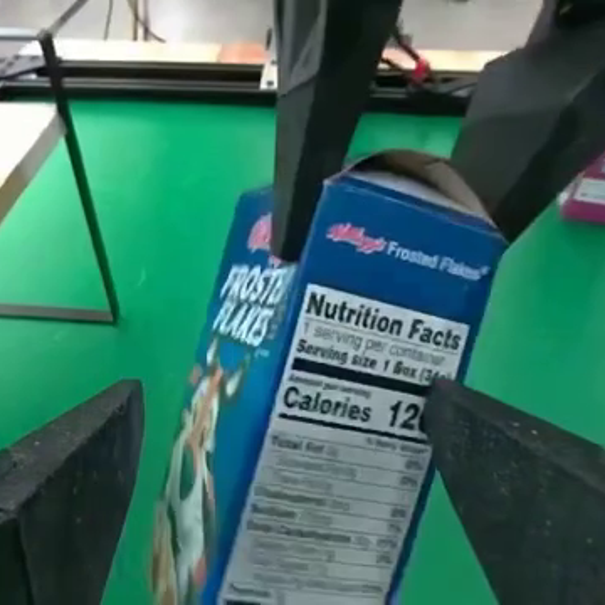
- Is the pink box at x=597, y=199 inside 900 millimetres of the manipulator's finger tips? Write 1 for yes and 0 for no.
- 1
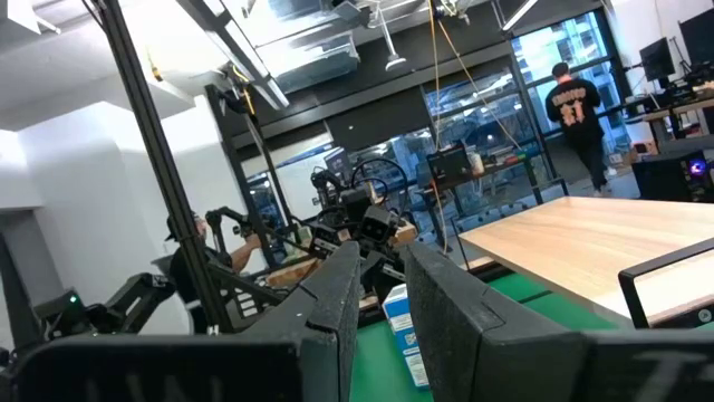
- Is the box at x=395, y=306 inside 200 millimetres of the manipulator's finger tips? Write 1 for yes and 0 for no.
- 0
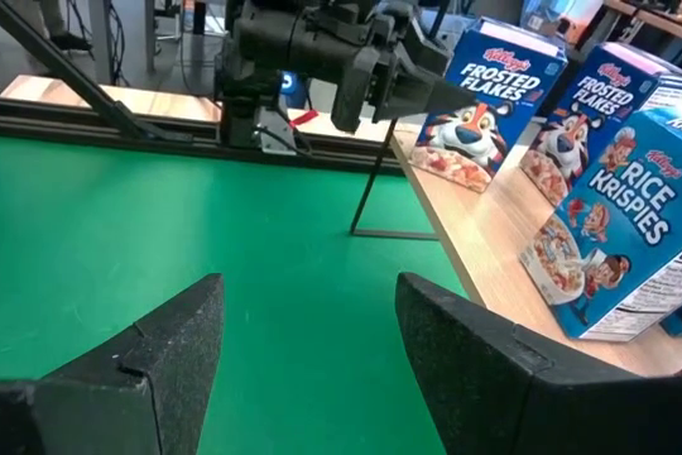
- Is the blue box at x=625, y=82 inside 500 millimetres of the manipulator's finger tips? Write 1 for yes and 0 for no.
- 1
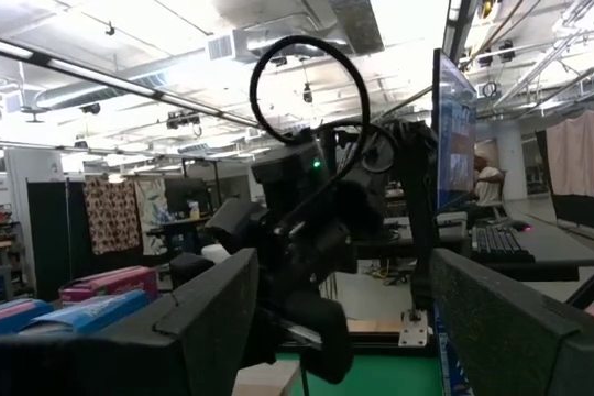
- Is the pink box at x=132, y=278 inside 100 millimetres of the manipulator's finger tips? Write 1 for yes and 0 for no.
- 0
